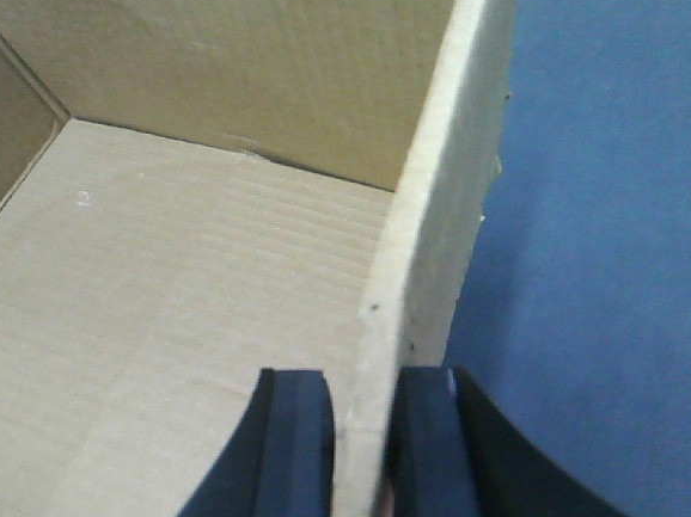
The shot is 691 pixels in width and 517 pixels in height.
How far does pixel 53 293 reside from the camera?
334 millimetres

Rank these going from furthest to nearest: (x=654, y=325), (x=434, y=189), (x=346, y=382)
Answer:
1. (x=654, y=325)
2. (x=346, y=382)
3. (x=434, y=189)

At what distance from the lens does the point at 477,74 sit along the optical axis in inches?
4.69

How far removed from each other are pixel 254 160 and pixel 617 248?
0.285 meters

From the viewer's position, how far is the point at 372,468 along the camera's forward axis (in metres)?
0.089

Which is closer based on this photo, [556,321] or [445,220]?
[445,220]

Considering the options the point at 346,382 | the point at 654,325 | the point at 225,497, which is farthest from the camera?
the point at 654,325

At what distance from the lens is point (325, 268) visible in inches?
12.22

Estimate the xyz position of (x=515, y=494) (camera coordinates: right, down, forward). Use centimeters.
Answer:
(2.0, 2.8, 7.1)

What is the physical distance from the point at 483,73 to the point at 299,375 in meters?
0.075

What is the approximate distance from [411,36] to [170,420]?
0.675 feet

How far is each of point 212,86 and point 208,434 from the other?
0.567ft

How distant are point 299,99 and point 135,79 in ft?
0.338

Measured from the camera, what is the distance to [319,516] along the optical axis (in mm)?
73

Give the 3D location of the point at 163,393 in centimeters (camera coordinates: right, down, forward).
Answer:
(-9.0, 6.7, 29.5)

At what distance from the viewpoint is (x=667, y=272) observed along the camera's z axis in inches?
17.01

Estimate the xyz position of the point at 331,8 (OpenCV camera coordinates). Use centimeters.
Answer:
(-0.5, -9.6, 22.7)

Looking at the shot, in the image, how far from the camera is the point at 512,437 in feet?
0.278

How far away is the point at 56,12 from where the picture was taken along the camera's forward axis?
300 mm

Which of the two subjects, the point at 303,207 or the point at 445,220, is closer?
the point at 445,220

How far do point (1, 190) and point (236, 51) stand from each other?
0.190m

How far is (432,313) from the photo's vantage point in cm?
13.3

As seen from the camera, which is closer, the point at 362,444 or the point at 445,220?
the point at 362,444
